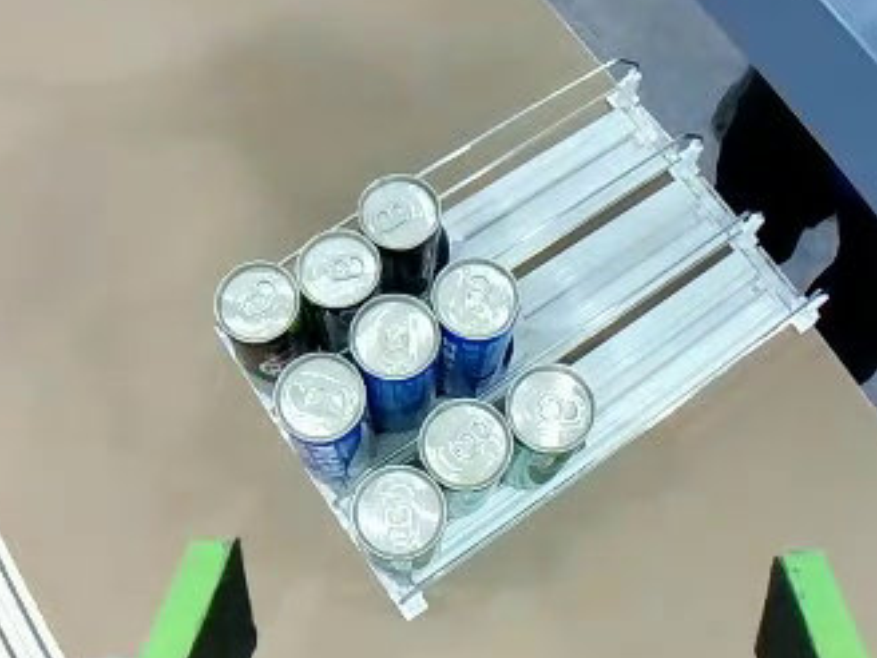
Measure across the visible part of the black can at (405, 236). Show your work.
Physical span ≈ 4.2 cm
Endpoints: (374, 243), (442, 228)
Span in pixels = √((442 − 374)² + (243 − 228)²) = 70 px
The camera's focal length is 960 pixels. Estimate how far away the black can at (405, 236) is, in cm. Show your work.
Depth = focal length × physical span ÷ span in pixels = 960 × 4.2 ÷ 70 = 57.6 cm
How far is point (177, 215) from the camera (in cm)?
71.3
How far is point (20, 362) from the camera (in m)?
0.67
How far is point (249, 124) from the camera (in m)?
0.74
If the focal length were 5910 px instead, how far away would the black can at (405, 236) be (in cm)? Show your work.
Depth = focal length × physical span ÷ span in pixels = 5910 × 4.2 ÷ 70 = 354.6 cm
